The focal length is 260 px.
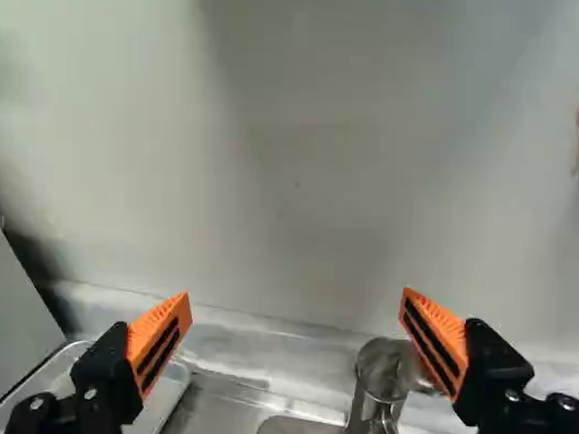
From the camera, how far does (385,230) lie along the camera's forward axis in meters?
0.28

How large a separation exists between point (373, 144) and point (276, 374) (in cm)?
34.6

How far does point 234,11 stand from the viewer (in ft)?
0.77

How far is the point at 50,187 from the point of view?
375 millimetres

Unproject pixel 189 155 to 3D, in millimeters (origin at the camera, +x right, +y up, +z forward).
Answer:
(-113, 69, 301)

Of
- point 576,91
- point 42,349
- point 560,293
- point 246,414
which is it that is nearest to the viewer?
point 576,91

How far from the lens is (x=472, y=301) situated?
0.29 m

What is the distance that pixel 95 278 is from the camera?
1.441 ft

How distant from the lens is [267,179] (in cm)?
28.9

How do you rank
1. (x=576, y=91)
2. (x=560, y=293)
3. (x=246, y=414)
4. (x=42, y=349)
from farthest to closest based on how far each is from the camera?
(x=42, y=349)
(x=246, y=414)
(x=560, y=293)
(x=576, y=91)

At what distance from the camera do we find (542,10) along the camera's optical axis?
0.608 feet

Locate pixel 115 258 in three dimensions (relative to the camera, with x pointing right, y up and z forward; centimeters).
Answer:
(-27.2, -6.5, 40.5)

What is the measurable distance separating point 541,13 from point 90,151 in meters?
0.46

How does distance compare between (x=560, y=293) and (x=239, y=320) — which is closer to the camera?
(x=560, y=293)

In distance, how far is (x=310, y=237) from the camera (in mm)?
305

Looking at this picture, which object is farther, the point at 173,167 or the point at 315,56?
the point at 173,167

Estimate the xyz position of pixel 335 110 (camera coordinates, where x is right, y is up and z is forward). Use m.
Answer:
(0.041, 0.097, 0.246)

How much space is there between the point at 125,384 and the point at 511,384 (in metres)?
0.16

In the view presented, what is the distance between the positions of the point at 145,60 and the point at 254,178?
0.510 ft

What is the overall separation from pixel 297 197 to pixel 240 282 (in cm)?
15.5

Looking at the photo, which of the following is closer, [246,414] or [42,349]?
[246,414]

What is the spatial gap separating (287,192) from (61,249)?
40.7 cm

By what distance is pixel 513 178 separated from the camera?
0.23 metres
